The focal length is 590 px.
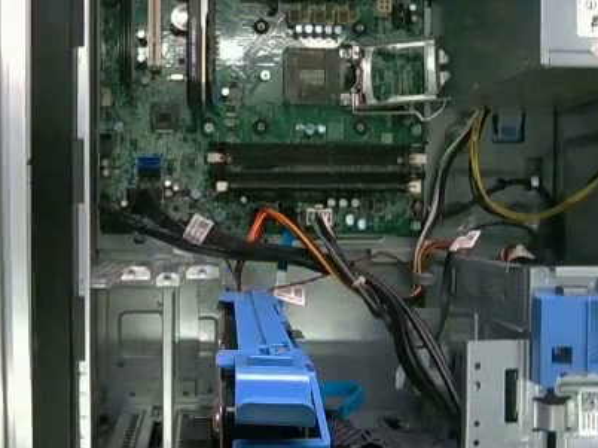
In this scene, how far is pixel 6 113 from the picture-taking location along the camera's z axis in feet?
1.407

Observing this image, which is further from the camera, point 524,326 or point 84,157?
point 524,326

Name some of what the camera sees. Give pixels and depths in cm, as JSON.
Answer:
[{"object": "disk", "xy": [274, 427], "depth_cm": 13.1}]

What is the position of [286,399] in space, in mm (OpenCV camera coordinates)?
(-3, 38, 127)

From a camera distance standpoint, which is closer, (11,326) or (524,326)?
(524,326)

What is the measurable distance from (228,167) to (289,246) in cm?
7.8

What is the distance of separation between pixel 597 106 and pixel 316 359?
270 mm

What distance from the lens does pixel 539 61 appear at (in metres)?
0.325

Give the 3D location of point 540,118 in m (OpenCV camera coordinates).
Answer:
(0.188, -0.083, 0.486)

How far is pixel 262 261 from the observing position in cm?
38.8

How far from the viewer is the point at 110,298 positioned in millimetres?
441

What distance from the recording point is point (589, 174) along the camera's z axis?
0.443 meters

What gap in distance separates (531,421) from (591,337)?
0.053 meters

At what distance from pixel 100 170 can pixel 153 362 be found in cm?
15.2

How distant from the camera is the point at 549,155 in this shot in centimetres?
48.8

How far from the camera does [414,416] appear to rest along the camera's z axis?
0.482m

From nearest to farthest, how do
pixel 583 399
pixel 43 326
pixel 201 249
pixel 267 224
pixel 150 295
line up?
pixel 43 326, pixel 583 399, pixel 201 249, pixel 267 224, pixel 150 295

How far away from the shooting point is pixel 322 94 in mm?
446
